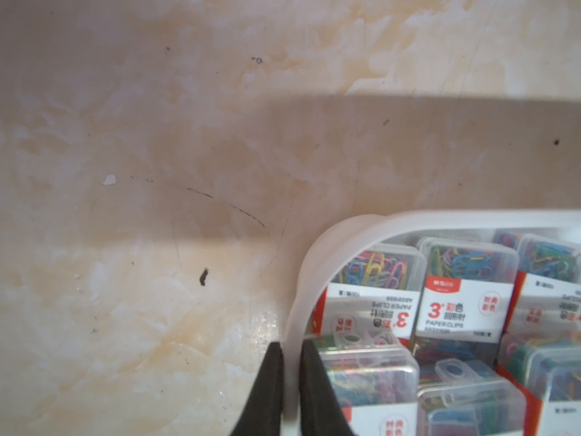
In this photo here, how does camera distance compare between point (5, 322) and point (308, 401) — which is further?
point (5, 322)

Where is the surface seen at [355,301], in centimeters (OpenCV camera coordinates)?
(3.2, 3.9, 12.2)

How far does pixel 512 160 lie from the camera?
15.0 centimetres

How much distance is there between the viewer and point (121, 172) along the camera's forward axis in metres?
0.131

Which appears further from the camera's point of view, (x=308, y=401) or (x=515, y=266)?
(x=515, y=266)

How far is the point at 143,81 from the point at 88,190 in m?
0.062

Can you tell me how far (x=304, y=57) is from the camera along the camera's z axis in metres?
0.130

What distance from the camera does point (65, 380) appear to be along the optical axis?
147 millimetres

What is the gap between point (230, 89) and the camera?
12.9cm

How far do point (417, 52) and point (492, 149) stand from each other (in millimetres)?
71

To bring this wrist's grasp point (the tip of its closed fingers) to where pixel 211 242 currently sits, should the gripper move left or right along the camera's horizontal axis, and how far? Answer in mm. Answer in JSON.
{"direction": "left", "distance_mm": 45}

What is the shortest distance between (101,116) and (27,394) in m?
0.161

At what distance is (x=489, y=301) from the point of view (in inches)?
5.09

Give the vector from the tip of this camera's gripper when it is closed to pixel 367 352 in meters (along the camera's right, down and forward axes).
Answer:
(0.035, 0.007, 0.015)

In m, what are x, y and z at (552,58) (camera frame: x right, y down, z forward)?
(0.152, -0.087, 0.142)

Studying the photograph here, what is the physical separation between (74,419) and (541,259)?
0.942ft

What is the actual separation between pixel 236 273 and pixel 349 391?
0.080 m

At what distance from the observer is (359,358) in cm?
10.9

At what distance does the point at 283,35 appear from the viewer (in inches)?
5.02

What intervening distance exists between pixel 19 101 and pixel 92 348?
131 millimetres

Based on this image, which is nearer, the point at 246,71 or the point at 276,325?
the point at 246,71

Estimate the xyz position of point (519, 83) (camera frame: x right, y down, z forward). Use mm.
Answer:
(134, -74, 143)

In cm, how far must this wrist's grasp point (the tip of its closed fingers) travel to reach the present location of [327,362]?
2.2

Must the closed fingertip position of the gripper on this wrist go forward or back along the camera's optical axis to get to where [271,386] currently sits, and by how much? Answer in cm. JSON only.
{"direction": "back", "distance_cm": 2.5}

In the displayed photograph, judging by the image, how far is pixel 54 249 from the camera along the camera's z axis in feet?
0.441
